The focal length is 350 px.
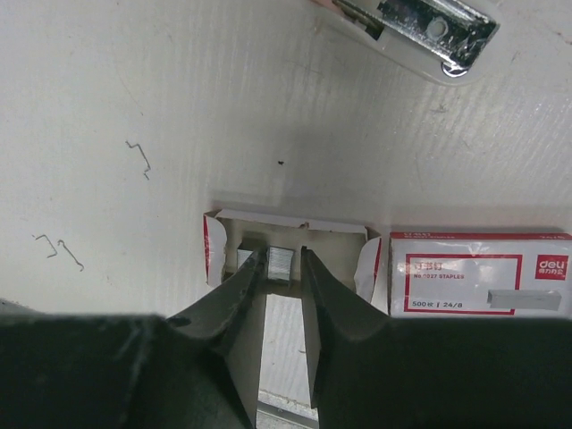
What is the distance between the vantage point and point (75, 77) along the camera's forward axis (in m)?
0.152

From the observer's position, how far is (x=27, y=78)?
15.7 centimetres

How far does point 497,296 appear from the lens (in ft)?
0.447

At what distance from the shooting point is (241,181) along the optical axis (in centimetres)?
15.6

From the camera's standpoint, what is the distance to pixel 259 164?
0.495 feet

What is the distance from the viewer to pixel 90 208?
0.581ft

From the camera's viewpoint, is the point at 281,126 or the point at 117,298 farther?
the point at 117,298

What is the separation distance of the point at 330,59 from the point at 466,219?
0.277 ft

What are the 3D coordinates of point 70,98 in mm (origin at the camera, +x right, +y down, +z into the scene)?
(-99, -54, 157)

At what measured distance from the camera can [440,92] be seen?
0.417 ft

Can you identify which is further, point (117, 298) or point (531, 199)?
point (117, 298)

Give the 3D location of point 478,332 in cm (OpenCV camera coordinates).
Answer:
(1.9, 1.1, 3.4)

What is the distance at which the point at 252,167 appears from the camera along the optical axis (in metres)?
0.152

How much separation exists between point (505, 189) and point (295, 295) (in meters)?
0.099

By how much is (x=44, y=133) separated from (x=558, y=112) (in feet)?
0.715

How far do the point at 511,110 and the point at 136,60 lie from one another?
148 mm

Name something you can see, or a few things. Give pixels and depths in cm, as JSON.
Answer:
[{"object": "red-and-white staple box sleeve", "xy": [478, 273], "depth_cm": 13.5}, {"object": "silvery stapler", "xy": [420, 31], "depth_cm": 11.1}]
